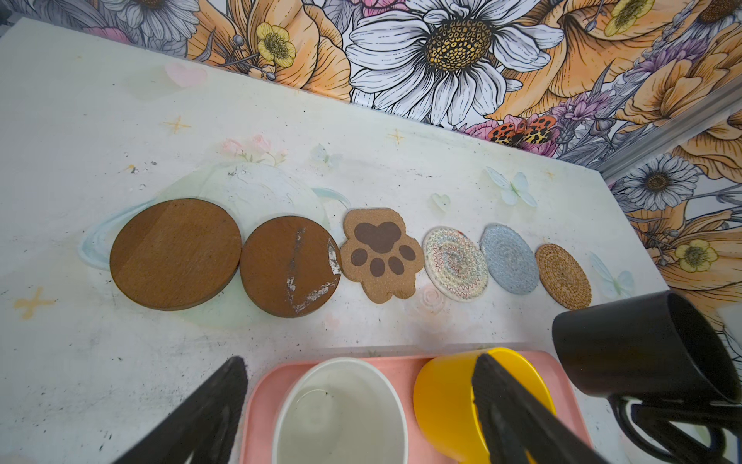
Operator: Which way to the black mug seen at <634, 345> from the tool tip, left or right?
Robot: right
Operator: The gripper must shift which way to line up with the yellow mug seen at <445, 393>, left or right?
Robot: right
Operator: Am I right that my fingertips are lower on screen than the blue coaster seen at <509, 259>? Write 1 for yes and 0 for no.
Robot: 1
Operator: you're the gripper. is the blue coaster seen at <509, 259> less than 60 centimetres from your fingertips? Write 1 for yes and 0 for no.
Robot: 1
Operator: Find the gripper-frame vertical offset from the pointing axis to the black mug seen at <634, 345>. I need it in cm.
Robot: 10.0 centimetres down
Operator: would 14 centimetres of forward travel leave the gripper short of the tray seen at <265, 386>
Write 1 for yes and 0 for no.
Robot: 0
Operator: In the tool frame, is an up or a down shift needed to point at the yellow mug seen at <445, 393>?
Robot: down
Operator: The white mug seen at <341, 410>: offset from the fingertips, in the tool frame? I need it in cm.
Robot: 1.7 centimetres to the left, 16.5 centimetres down, 8.2 centimetres forward
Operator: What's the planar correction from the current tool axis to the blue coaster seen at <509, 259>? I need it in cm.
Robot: 23.6 centimetres to the right, 14.2 centimetres down
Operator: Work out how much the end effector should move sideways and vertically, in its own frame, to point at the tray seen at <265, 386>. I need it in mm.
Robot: 84 millimetres to the left, 139 millimetres down
